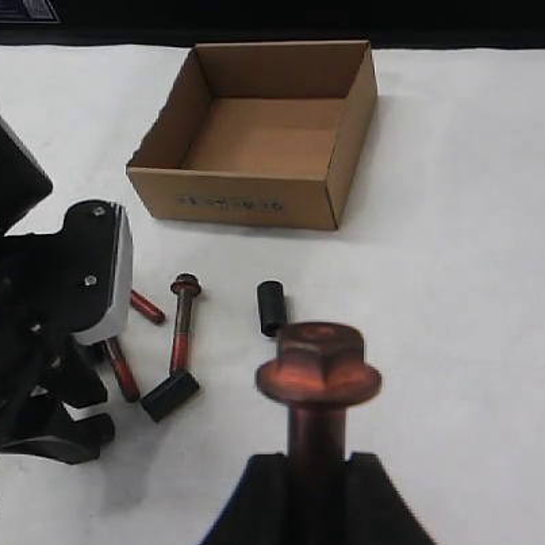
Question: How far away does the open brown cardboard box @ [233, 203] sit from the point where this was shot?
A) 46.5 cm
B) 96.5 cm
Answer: A

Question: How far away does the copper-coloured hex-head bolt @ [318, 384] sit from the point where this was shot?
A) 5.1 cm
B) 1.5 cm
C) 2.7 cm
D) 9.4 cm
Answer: D

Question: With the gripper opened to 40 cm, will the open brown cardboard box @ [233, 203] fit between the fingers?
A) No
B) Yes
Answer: B

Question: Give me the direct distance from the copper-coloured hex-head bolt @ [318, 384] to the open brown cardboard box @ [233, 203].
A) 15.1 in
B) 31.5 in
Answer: A

